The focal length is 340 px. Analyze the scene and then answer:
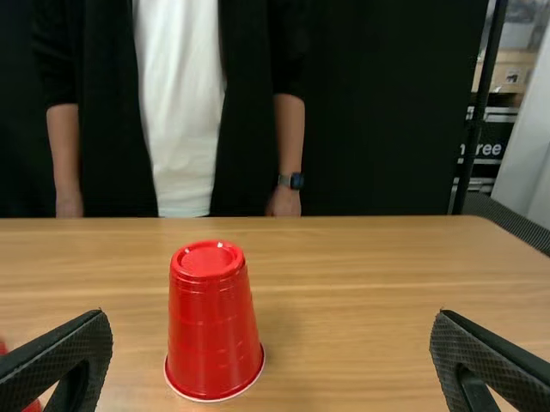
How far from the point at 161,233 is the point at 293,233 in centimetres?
22.9

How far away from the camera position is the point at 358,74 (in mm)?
872

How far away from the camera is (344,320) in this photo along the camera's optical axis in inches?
14.92

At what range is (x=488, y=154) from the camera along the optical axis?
2.301m

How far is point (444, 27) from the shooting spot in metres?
0.864

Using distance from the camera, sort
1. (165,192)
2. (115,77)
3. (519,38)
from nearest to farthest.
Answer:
(115,77), (165,192), (519,38)

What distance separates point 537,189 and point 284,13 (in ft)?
6.876

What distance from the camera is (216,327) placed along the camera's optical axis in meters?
0.271

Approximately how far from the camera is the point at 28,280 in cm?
44.6

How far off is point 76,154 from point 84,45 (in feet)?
0.734

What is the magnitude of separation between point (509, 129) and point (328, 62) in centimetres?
203.0

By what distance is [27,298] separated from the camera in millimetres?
408

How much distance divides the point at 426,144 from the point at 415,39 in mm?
288

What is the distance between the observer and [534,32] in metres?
2.106

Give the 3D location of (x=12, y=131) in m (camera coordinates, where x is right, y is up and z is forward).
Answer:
(-0.602, 0.178, 0.772)

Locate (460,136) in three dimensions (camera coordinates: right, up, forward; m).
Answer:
(0.564, 0.210, 0.979)

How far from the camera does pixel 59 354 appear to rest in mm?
74

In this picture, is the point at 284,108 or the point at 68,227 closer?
the point at 68,227

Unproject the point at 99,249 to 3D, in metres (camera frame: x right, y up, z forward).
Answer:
(-0.270, -0.067, 0.526)

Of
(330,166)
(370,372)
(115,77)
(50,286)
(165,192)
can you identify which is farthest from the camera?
(330,166)

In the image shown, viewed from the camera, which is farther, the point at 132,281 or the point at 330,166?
the point at 330,166

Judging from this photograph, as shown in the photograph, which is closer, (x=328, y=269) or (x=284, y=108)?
(x=328, y=269)

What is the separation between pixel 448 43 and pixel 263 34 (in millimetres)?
563
